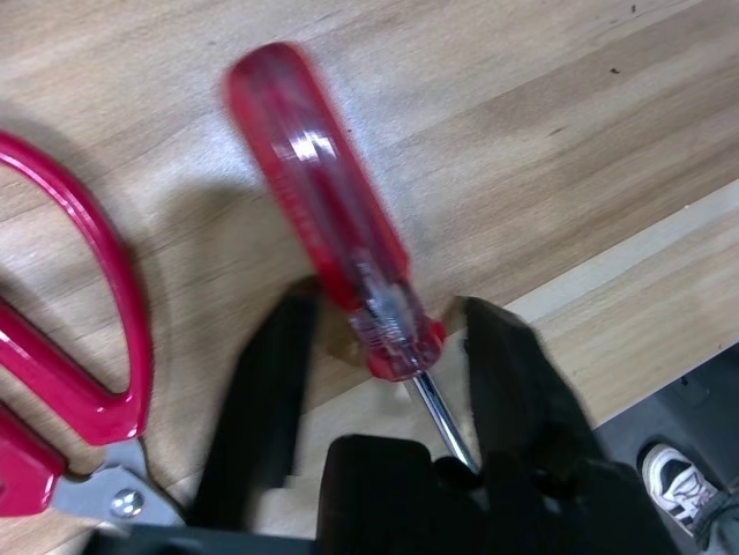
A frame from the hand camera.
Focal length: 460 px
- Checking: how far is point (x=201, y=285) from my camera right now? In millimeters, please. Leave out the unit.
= 120
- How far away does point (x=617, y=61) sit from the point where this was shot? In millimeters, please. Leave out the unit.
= 133
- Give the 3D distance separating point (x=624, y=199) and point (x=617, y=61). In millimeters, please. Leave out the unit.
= 40
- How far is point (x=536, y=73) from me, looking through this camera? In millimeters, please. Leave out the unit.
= 129
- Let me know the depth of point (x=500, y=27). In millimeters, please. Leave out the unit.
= 126
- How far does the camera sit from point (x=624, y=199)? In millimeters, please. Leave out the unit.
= 138
